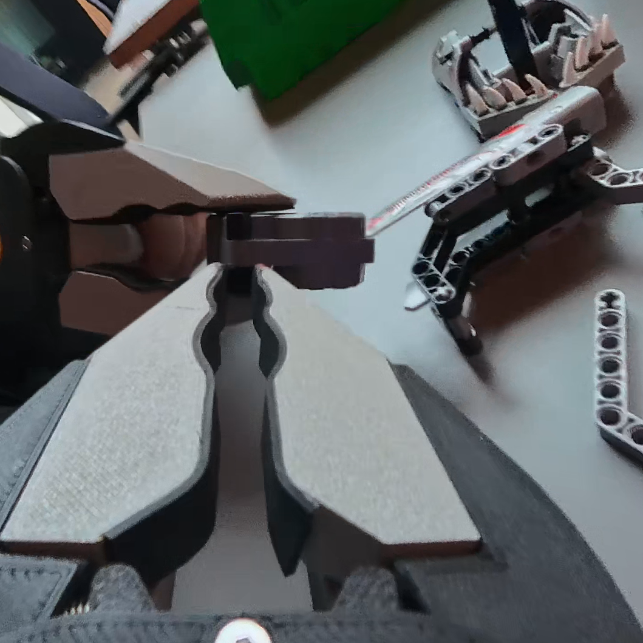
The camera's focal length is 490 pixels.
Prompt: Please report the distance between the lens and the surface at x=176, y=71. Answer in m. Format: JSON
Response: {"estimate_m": 0.779}

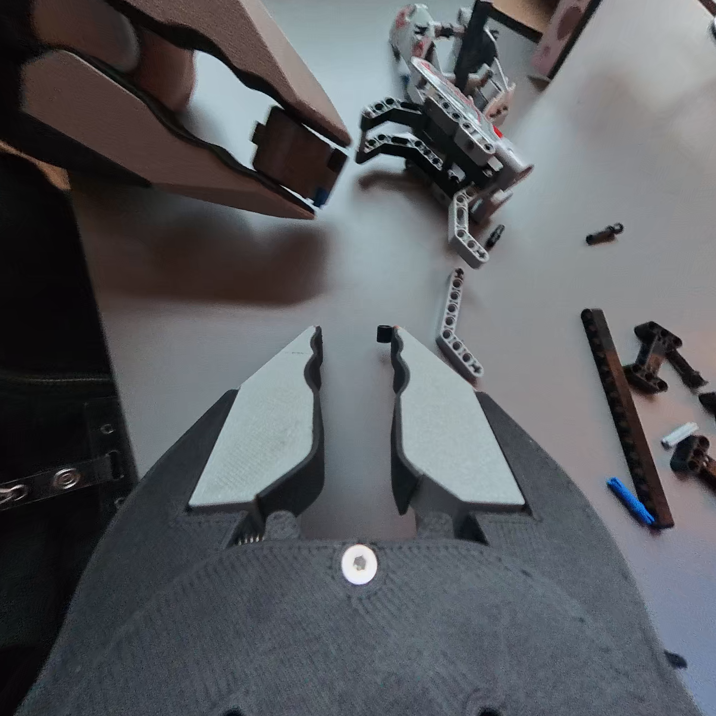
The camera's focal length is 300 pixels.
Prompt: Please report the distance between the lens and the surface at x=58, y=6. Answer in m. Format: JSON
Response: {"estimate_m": 0.102}

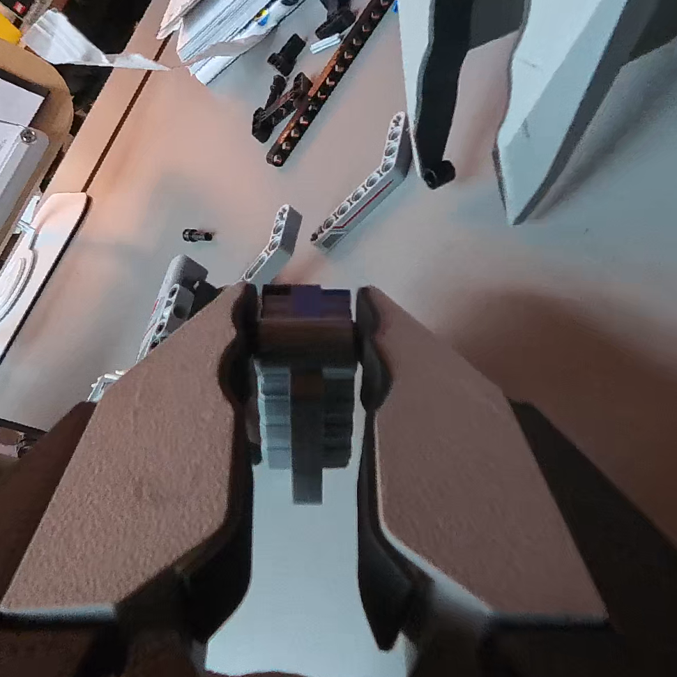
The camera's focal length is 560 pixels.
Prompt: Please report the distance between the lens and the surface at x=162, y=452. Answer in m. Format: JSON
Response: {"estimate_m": 0.083}

